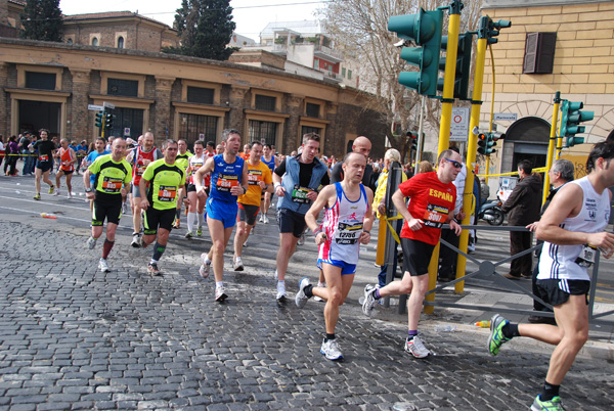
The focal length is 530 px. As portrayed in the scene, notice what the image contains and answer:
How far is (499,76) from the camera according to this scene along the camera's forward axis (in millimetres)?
23094

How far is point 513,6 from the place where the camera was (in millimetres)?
22547

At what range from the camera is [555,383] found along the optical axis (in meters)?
3.79

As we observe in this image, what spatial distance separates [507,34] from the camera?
22.5m

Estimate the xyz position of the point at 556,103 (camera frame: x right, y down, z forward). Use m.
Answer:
(6.87, -2.81, 14.61)

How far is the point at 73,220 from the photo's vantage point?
1201 centimetres

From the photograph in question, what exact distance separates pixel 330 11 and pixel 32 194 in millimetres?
21950

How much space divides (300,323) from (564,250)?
2.87 m

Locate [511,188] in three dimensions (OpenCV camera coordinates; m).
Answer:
(7.65, -0.63, 19.86)

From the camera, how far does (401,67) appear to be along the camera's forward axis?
31.5 meters

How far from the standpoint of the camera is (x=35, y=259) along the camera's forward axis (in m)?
7.88

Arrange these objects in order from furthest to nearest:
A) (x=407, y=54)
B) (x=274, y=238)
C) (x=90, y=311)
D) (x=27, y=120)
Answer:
(x=27, y=120) → (x=274, y=238) → (x=407, y=54) → (x=90, y=311)

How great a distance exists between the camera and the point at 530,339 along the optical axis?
5.68m

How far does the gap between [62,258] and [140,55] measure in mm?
29490

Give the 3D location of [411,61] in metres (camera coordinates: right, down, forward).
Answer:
(1.33, -1.83, 6.73)

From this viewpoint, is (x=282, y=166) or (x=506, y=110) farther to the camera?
(x=506, y=110)

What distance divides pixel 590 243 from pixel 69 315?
15.7 ft

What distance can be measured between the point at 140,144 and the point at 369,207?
6.79m

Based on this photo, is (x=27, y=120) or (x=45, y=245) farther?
(x=27, y=120)

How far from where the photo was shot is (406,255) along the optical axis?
5.19 meters

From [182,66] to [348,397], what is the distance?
113 feet

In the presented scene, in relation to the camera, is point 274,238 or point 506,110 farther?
point 506,110

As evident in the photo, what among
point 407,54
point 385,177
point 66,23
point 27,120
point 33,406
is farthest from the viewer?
point 66,23
